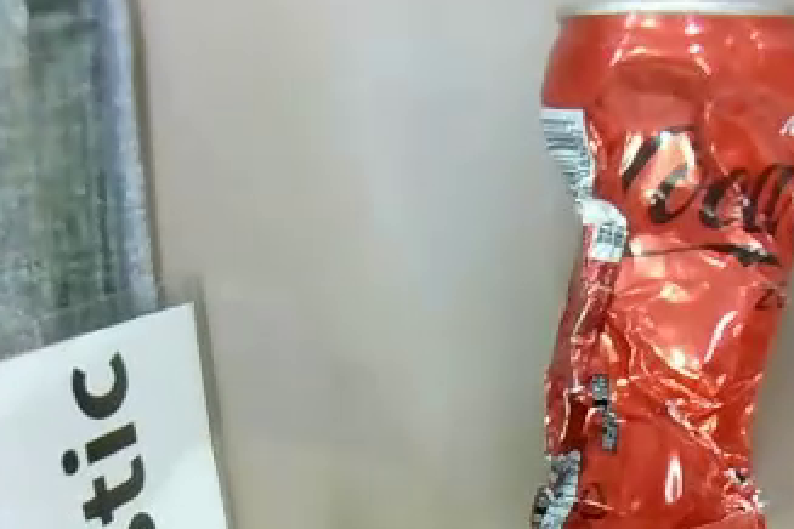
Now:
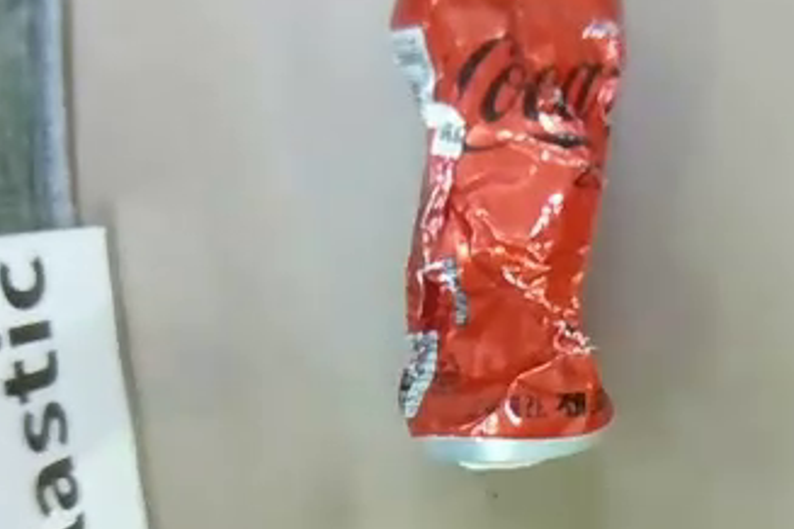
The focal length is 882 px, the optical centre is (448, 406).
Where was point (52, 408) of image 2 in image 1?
[138, 521]
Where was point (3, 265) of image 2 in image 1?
[77, 371]
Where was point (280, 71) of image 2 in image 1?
[396, 126]
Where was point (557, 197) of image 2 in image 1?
[734, 321]
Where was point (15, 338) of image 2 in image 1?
[94, 452]
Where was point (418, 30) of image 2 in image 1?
[578, 111]
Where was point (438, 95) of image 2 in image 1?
[598, 190]
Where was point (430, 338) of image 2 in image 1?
[572, 459]
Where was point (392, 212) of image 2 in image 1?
[526, 298]
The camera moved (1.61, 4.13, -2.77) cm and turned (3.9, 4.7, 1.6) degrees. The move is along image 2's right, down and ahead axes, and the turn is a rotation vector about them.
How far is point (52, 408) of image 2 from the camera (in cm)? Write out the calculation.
In image 1: (138, 521)
Lens distortion: too large to triangulate
Estimated depth ≈ 21.2 cm
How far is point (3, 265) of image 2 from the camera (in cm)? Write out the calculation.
In image 1: (77, 371)
Lens distortion: too large to triangulate
Estimated depth ≈ 19.6 cm
